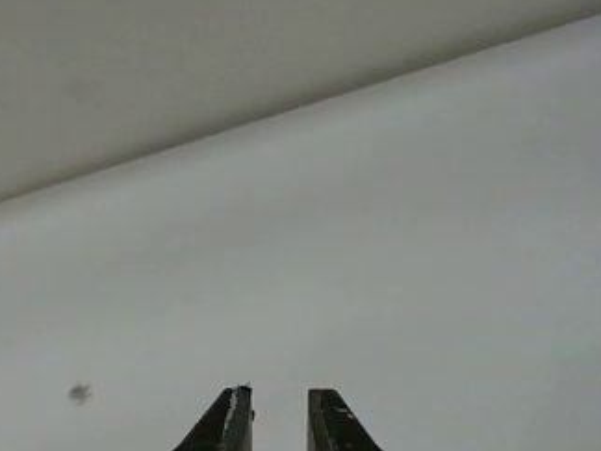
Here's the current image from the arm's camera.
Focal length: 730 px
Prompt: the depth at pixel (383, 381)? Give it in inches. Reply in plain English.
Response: 18.5 inches, roughly.

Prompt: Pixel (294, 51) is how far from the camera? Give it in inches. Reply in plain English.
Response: I'd say 25.3 inches.

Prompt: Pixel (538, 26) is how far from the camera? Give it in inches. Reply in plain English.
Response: 25.2 inches.

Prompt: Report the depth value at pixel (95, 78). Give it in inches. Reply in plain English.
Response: Around 25.6 inches.

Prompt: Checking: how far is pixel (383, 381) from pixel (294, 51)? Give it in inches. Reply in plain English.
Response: My estimate is 12.2 inches.

